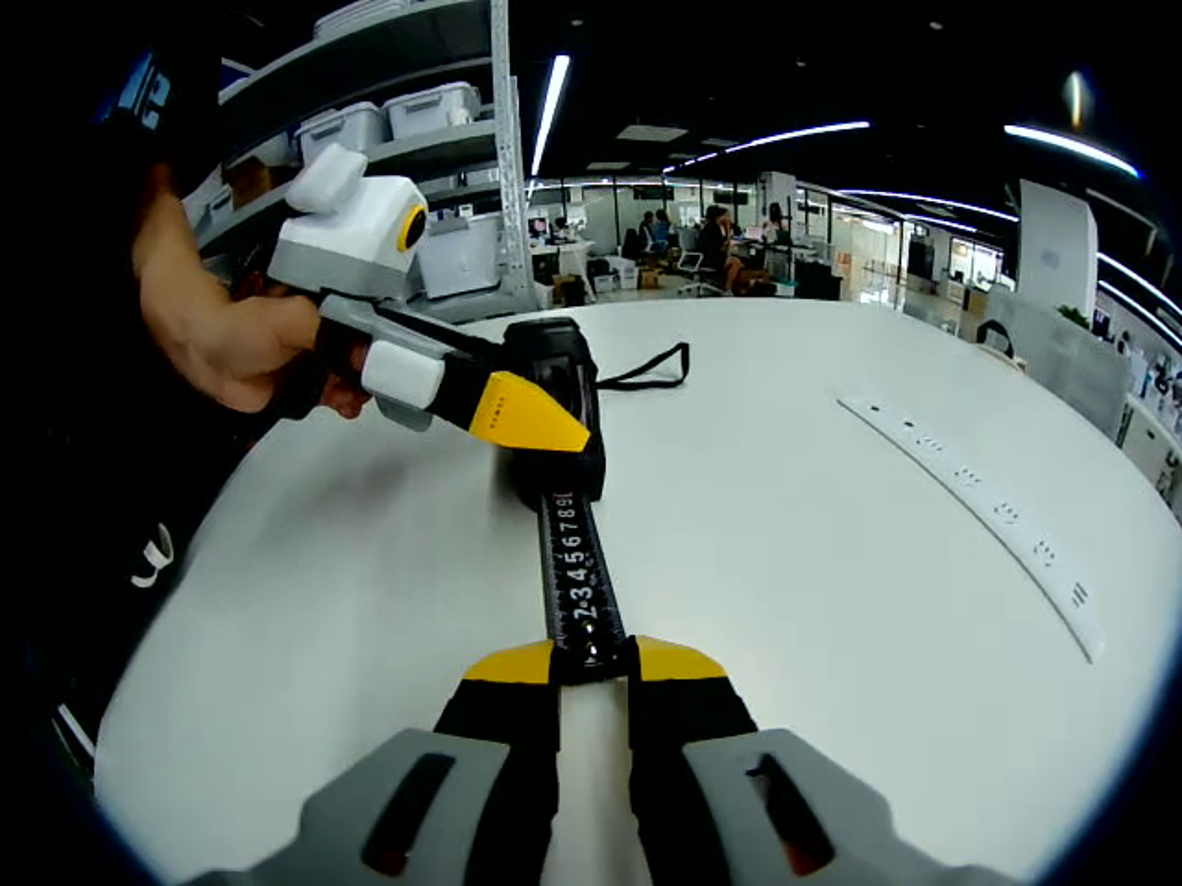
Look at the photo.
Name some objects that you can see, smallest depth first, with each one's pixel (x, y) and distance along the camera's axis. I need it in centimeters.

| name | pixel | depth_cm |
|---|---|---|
| clear plastic storage box | [457, 255] | 111.7 |
| cardboard box | [747, 281] | 380.1 |
| cardboard box | [569, 290] | 387.9 |
| office chair | [704, 281] | 428.2 |
| white pillar | [772, 187] | 451.6 |
| office chair | [632, 246] | 524.5 |

